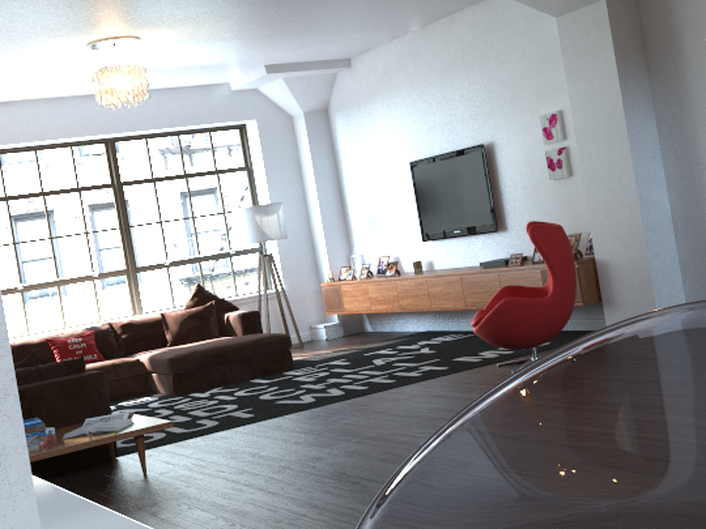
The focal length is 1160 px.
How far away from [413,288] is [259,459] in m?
4.95

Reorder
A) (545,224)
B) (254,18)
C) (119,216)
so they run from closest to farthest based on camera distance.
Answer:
(545,224) → (254,18) → (119,216)

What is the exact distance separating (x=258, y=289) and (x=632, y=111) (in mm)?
5397

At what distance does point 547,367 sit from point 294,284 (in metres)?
11.9

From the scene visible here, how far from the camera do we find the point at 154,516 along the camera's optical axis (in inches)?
215

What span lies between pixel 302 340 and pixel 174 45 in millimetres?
4238

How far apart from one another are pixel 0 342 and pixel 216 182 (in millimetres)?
12038

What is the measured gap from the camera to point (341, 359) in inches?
418

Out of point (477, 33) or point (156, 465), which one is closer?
point (156, 465)

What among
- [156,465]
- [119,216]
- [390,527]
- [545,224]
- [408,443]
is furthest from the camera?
[119,216]

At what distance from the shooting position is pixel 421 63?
37.0 feet

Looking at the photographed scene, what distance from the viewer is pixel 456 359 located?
9.17 metres

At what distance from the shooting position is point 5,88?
11.0m

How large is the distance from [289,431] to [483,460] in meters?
5.94

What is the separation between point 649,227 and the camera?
27.8ft

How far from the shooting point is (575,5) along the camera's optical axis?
867 cm

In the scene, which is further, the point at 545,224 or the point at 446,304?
the point at 446,304

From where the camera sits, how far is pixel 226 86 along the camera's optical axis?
42.4ft

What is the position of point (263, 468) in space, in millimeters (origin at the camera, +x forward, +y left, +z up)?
(6153, 463, -1064)

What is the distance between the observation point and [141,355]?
35.3 ft

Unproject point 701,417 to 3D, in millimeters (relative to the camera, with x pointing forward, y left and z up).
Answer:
(1217, -371, -163)

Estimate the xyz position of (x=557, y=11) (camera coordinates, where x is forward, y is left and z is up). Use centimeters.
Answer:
(885, -159, 197)

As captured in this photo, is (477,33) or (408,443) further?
(477,33)
